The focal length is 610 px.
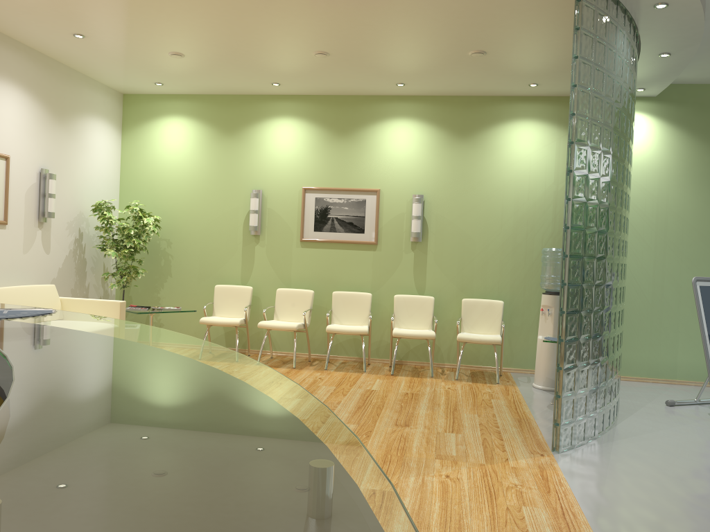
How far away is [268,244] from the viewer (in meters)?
7.93

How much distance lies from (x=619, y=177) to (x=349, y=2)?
2582 millimetres

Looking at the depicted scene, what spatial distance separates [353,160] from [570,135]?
12.4ft

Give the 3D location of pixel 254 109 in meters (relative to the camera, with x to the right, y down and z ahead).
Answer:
(-1.30, -2.03, 7.94)

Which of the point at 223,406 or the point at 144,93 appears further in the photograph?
the point at 144,93

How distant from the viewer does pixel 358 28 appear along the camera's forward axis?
17.9 feet

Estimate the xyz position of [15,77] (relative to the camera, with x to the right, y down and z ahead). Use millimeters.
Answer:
(-3432, -1903, 6217)

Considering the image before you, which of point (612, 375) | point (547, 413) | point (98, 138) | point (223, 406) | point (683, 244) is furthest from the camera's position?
point (98, 138)

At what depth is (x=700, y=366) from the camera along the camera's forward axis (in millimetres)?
7140

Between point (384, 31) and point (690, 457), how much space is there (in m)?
4.23

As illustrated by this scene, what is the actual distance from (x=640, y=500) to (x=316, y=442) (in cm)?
354

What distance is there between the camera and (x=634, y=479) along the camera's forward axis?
3899 mm

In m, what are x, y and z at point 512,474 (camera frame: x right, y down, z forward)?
(1.00, 1.32, 3.89)

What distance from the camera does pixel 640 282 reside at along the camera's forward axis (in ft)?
23.7

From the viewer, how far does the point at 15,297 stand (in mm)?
5849

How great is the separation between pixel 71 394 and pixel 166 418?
0.60ft

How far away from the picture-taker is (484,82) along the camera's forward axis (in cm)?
691

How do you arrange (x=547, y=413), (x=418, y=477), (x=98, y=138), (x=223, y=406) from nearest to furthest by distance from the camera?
1. (x=223, y=406)
2. (x=418, y=477)
3. (x=547, y=413)
4. (x=98, y=138)

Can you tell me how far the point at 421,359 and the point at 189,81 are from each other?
4429 mm

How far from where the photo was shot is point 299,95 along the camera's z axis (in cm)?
784

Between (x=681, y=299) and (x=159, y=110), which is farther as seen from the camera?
(x=159, y=110)

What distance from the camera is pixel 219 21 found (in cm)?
543
